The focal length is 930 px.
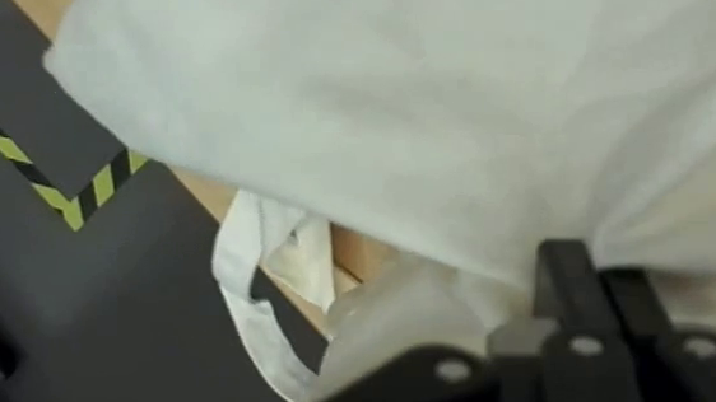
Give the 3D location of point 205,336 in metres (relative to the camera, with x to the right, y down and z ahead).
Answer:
(-0.330, 0.296, 2.066)

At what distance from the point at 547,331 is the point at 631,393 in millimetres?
26

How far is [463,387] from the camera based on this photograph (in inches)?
4.48

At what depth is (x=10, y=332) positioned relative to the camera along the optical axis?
2.316m

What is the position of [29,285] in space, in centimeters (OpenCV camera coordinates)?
(-74.9, 19.5, 220.3)

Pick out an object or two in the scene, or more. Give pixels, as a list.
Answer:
- bag (435, 13)

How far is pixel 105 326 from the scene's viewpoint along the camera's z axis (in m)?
2.173

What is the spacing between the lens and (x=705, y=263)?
0.147 m

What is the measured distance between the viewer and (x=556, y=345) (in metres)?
0.126

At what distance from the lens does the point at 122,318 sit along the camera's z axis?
84.23 inches

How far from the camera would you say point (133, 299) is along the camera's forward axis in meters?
2.095

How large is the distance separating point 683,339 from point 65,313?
2.214 meters

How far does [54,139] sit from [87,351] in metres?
0.573

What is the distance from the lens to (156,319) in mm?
2099
